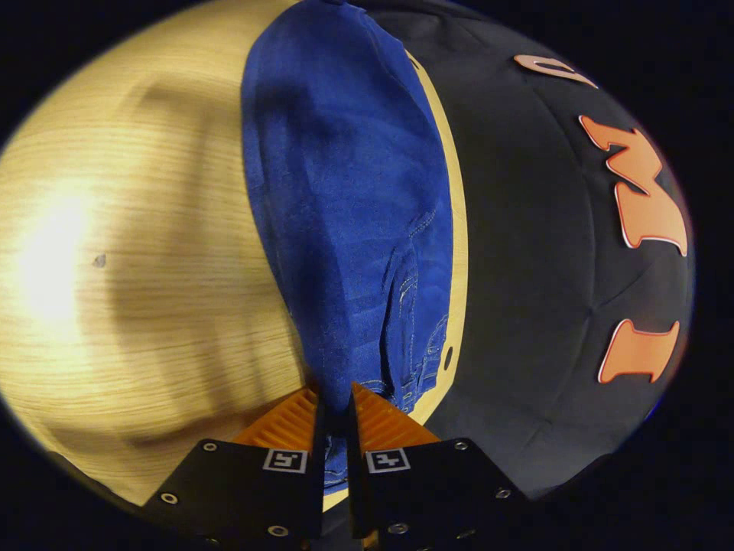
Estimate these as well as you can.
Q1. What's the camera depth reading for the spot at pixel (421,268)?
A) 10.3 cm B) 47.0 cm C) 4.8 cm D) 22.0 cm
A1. D

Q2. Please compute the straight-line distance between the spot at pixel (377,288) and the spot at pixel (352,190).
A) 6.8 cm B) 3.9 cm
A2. A

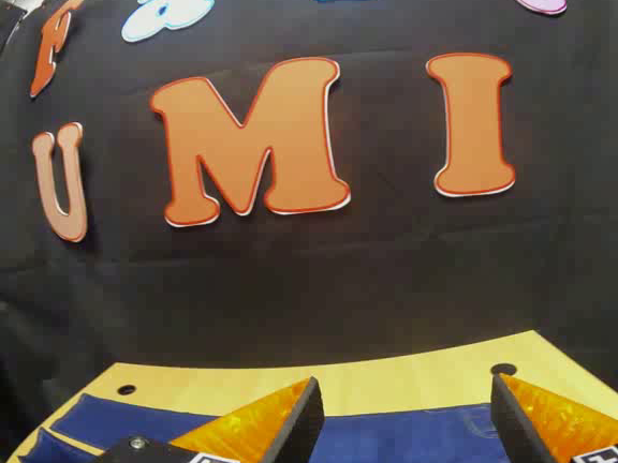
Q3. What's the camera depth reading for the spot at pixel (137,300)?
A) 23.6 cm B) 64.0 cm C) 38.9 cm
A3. B

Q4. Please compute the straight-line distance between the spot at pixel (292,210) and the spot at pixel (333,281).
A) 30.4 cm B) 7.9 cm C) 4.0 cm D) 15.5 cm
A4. D

